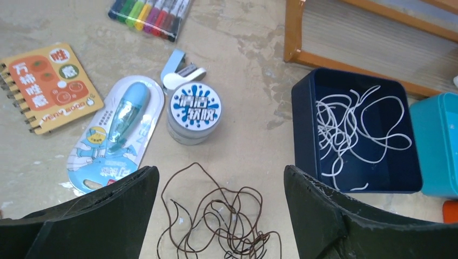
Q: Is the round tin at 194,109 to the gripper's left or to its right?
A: Aligning the TCP with the round tin requires a shift to the left.
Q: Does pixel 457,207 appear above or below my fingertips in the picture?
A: Pixel 457,207 appears below the fingertips in the picture.
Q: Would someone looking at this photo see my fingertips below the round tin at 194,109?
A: Yes.
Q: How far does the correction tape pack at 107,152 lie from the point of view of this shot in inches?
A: The range from the camera to the correction tape pack at 107,152 is 11.5in.
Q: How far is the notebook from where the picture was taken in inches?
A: The camera is separated from the notebook by 11.2in.
